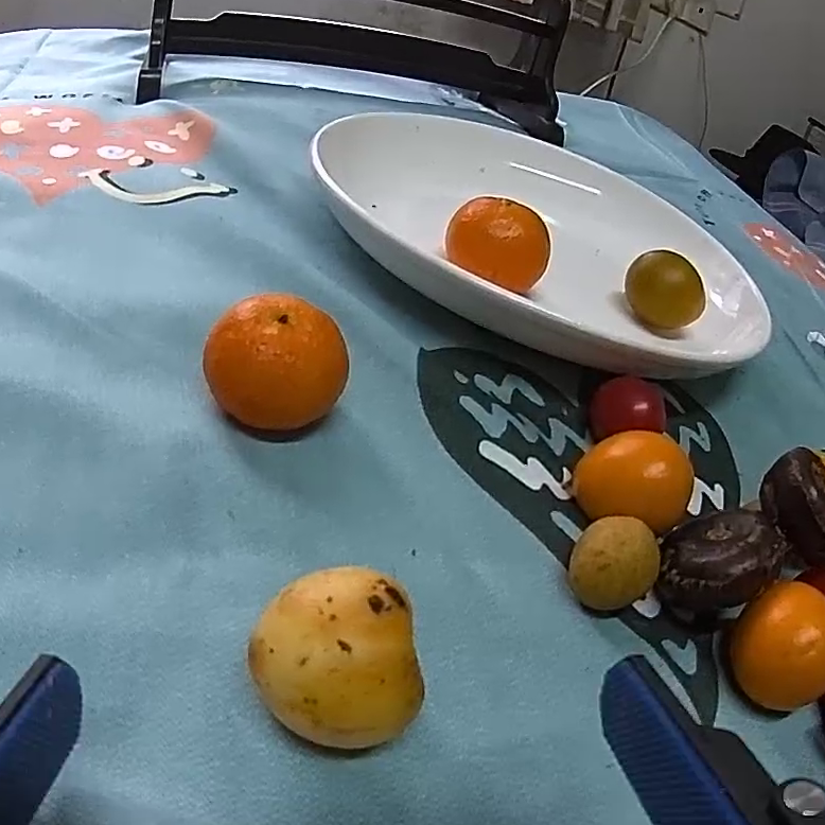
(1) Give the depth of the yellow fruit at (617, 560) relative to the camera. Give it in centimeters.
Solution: The depth is 16.8 cm.
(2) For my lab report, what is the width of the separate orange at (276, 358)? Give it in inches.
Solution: 1.7 in
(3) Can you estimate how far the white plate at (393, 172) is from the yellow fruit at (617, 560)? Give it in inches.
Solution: I'd say 10.7 in.
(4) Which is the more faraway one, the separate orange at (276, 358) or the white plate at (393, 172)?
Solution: The more distant is the white plate.
